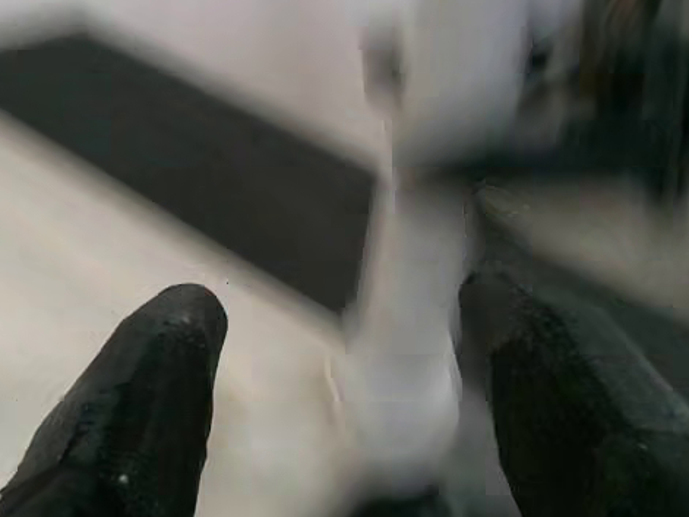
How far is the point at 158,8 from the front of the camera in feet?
2.643

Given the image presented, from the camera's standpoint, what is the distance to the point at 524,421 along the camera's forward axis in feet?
0.262

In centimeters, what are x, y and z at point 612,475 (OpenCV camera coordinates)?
(2.7, 2.2, 6.3)

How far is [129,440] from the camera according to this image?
0.063m

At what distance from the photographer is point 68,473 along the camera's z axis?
58 millimetres

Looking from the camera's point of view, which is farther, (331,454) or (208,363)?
(331,454)

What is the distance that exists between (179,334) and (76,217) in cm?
35.6

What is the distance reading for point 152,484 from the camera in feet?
0.215

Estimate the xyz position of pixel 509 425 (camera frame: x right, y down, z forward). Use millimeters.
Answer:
(22, 23, 84)

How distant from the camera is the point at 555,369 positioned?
0.231 ft

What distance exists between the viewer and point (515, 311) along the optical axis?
78mm

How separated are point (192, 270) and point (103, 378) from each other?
0.301 metres

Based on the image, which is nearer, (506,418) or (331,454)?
(506,418)

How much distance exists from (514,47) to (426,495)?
18.5cm

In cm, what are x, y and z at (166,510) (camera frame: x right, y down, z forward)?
(-2.1, 2.9, 6.9)

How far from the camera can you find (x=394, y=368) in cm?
25.8

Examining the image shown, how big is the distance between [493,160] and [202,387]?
113 mm

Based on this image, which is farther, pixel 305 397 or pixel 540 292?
pixel 305 397

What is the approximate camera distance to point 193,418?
0.264 ft

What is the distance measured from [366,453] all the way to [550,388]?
0.689 ft
